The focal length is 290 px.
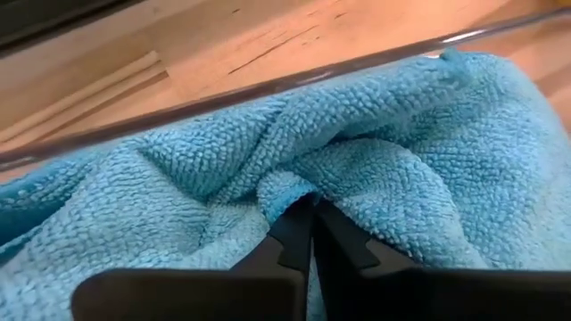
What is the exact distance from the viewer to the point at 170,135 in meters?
0.100

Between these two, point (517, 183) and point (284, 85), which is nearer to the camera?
point (517, 183)

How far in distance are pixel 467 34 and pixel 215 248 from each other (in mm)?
169

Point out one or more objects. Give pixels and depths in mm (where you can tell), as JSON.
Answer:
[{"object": "blue towel", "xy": [392, 169], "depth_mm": 96}, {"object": "clear bin", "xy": [267, 89]}]

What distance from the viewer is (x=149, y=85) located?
115 millimetres

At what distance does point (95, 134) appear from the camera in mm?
113

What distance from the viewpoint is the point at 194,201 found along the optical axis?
0.347 ft

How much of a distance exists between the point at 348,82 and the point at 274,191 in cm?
4.5

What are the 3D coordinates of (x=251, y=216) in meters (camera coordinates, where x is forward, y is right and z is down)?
(0.104, -0.013, 0.019)

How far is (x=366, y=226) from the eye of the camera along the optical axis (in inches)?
3.28

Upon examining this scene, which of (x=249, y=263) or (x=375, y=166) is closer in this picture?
(x=249, y=263)

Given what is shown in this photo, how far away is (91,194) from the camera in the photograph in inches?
3.59

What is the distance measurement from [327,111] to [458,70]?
0.164 ft

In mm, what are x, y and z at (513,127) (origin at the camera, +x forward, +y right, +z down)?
(106, 84, -13)

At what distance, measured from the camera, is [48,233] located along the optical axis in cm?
8.7

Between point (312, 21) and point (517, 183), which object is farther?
point (312, 21)

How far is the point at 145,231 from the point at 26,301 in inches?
1.40

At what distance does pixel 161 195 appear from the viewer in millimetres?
99
